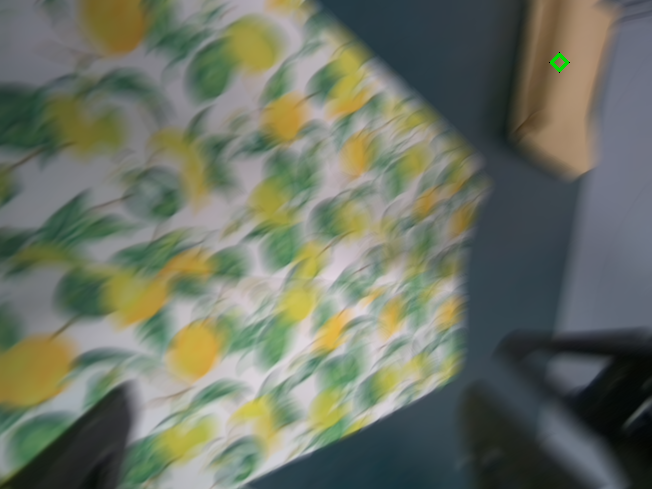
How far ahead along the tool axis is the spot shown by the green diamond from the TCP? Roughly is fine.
287 millimetres
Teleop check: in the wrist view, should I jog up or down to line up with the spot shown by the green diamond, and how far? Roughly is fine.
74 millimetres up
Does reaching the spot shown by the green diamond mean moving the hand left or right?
right
